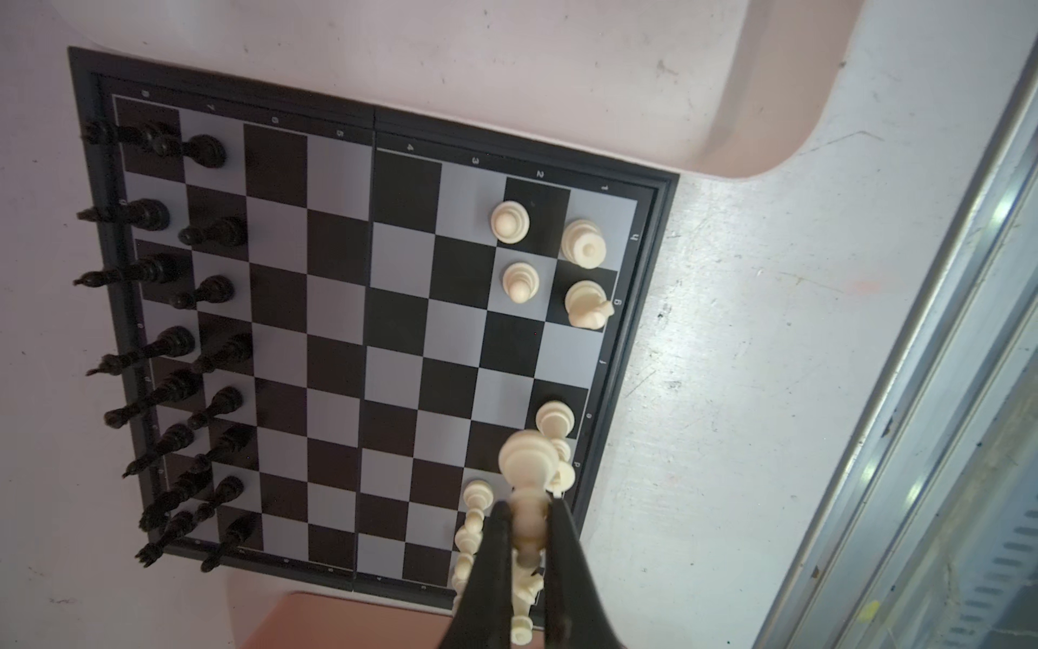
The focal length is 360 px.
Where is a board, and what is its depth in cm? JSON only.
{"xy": [398, 370], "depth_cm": 17.8}
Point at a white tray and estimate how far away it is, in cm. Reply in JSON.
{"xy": [672, 84], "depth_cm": 15.4}
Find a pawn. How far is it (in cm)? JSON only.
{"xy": [214, 291], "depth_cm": 16.4}
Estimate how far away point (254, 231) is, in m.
0.162
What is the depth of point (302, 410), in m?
0.187
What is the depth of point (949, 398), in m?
0.189
